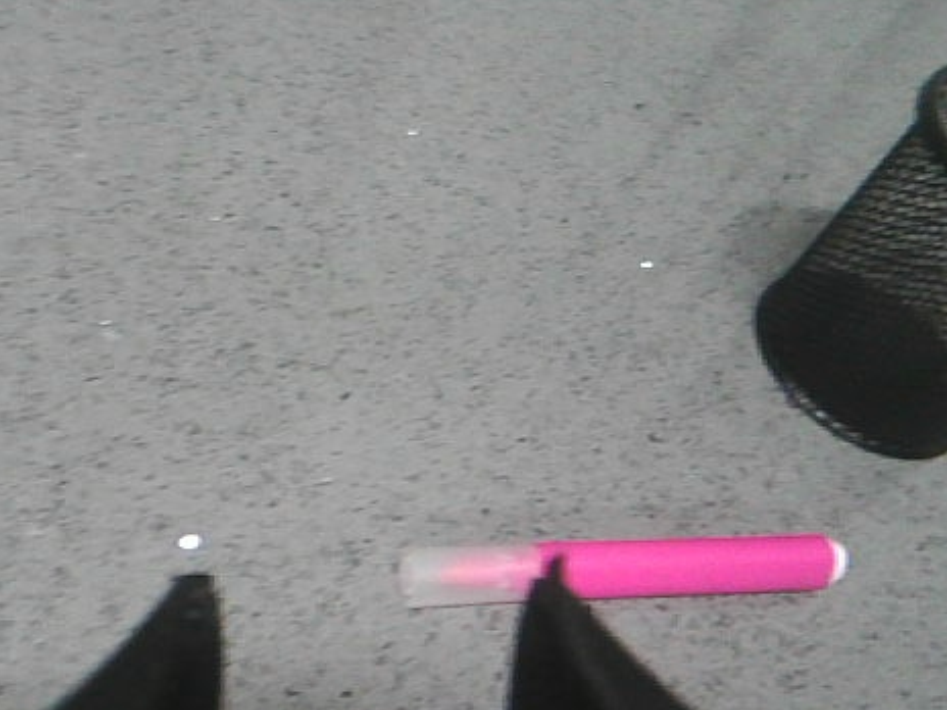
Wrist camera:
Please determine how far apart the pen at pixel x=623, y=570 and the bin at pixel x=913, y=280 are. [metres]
My estimate is 0.124m.
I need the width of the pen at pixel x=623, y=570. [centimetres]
Maybe 1.5cm.
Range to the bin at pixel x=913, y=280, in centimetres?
I'd say 29.6cm.
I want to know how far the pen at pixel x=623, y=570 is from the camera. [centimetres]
26.9cm or so.
